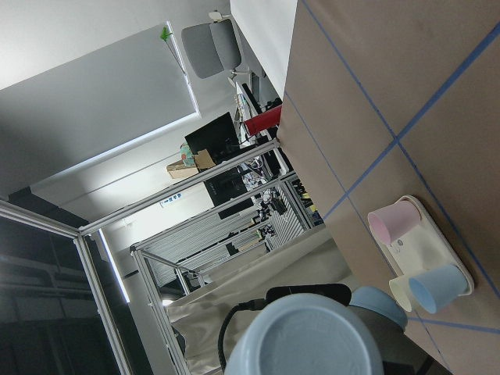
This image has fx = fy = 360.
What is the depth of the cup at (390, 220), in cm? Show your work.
Physical size ≈ 10.4 cm
Endpoints: (372, 233), (414, 205)
Size in pixels = √((414 − 372)² + (233 − 205)²) = 50 px
Depth = focal length × physical size ÷ size in pixels = 360 × 10.4 ÷ 50 = 74.9 cm
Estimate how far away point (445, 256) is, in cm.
71.7
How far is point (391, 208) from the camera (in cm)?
74.2
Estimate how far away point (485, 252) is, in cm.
60.2
